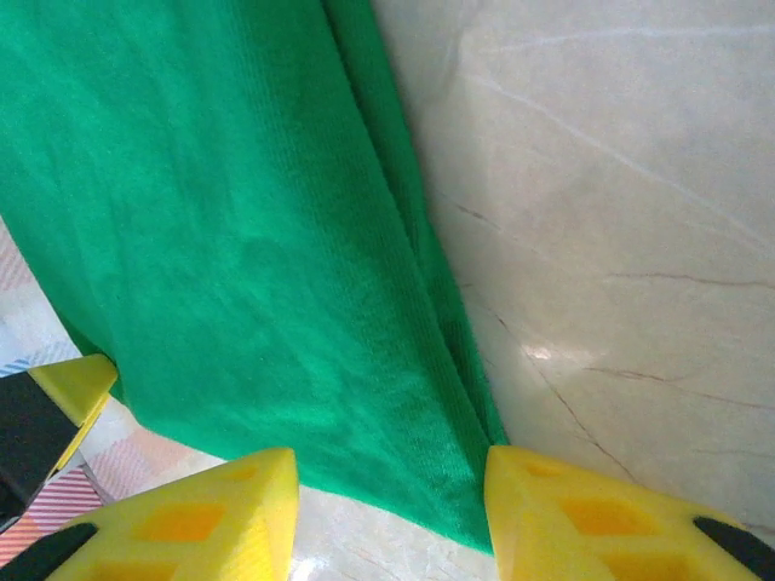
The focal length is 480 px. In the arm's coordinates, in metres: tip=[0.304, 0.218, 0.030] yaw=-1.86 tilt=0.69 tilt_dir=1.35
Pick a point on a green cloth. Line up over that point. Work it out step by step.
Green cloth: pixel (213, 202)
Spot straight below the gripper: (414, 446)
Offset right in the picture ≈ -0.057 m
Offset up in the picture ≈ 0.041 m
Picture right, in the arm's axes = (cos(yaw), sin(yaw)) = (cos(-1.86), sin(-1.86)) = (-0.285, -0.958)
Picture up, in the arm's axes = (-sin(yaw), cos(yaw)) = (0.958, -0.285)
Move = offset right × picture right + offset up × picture up = -0.057 × (-0.285, -0.958) + 0.041 × (0.958, -0.285) = (0.056, 0.043) m
Goal = tip + move = (0.304, 0.218) + (0.056, 0.043) = (0.360, 0.261) m
Distance to move = √(0.056² + 0.043²) = 0.071 m
Lined up before the move (within 0.02 m)? 0.071 ≥ 0.02, so no
